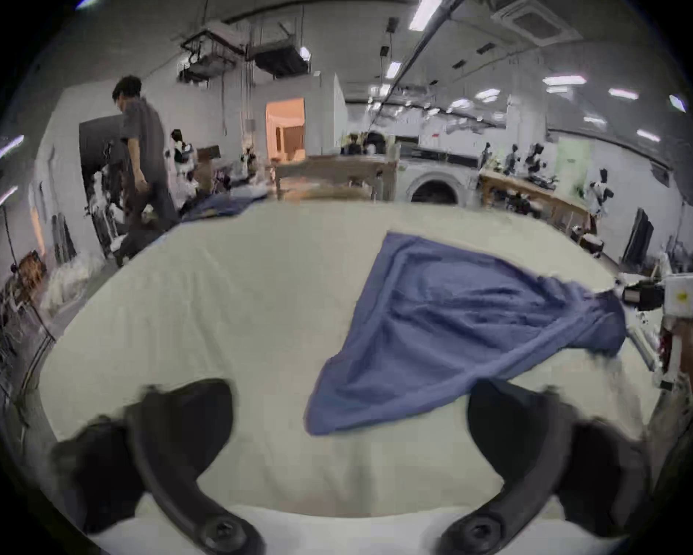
Q1. For this image, determine the depth of the spot at pixel (x=404, y=178). Use m. Round it. Return JSON.
A1. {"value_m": 1.2}

Q2. For this image, determine the depth of the spot at pixel (x=260, y=246). Use m. Round it. Return JSON.
A2. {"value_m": 0.5}

Q3. For this image, determine the depth of the spot at pixel (x=305, y=101). Use m. Round it. Return JSON.
A3. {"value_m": 4.4}

Q4. For this image, determine the depth of the spot at pixel (x=331, y=347). Use m. Round it. Return JSON.
A4. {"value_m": 0.3}

